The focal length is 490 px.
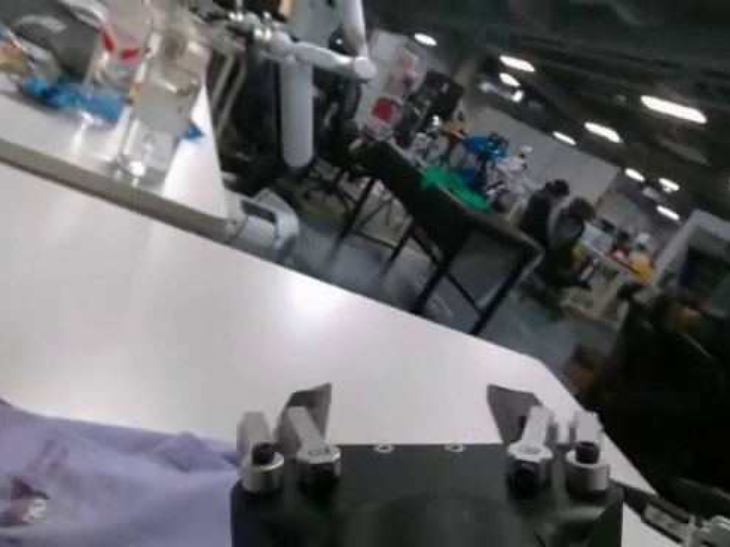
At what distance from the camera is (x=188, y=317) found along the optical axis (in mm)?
460

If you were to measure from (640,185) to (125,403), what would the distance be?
517.8cm

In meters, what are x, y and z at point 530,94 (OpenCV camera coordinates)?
(1.646, -1.782, 4.798)

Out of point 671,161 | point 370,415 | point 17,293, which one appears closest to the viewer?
point 17,293

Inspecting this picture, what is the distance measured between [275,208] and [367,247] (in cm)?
123.5

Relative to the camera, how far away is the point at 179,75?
623 millimetres

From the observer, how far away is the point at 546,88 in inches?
186.08

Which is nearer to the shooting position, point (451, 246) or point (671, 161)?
point (451, 246)

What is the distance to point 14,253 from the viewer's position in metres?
0.414

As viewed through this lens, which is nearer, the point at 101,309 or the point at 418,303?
the point at 101,309

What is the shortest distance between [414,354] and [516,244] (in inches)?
75.94

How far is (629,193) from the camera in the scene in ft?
15.188

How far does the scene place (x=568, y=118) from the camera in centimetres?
471.5

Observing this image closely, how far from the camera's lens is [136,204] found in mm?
641

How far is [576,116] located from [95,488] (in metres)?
5.208

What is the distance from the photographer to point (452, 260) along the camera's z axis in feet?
8.024

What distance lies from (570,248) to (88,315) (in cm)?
421.2

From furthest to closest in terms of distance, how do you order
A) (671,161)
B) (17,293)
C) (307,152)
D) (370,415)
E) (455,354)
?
(671,161) > (307,152) > (455,354) > (370,415) > (17,293)

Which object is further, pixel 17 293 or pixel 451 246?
pixel 451 246

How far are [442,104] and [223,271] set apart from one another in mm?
4307

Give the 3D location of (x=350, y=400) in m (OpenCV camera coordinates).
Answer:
(-0.014, 0.124, 0.479)

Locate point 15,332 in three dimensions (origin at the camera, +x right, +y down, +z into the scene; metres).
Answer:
(-0.243, 0.041, 0.346)

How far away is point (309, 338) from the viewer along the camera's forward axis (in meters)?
0.539
